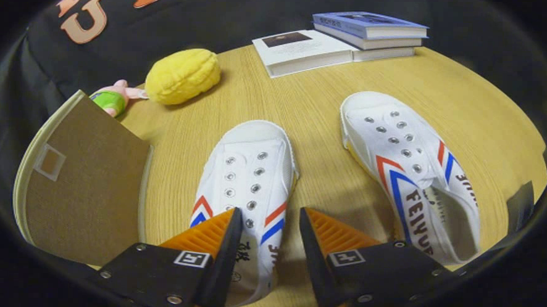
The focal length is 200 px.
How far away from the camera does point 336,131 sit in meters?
0.235

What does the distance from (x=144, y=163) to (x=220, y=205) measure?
0.589 ft

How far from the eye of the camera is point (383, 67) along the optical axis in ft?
1.047

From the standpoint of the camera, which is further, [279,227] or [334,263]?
[279,227]

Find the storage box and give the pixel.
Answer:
(80,190)

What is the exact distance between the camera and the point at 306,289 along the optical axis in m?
0.128

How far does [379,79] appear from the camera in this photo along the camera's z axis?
0.959 feet

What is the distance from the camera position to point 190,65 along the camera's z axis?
0.971 ft

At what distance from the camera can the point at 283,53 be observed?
359mm

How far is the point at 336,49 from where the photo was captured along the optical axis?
0.332 meters

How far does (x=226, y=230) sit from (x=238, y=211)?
31 mm

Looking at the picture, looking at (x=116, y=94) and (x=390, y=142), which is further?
(x=116, y=94)

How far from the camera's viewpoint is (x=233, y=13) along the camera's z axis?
51.1 cm

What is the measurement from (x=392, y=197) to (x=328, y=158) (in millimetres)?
96

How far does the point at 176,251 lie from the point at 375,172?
0.152 metres

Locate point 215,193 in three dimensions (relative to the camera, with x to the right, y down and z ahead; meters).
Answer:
(-0.049, 0.040, 0.165)

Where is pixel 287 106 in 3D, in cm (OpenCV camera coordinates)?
(2.0, -7.8, 28.7)

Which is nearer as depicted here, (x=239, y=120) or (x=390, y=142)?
(x=390, y=142)
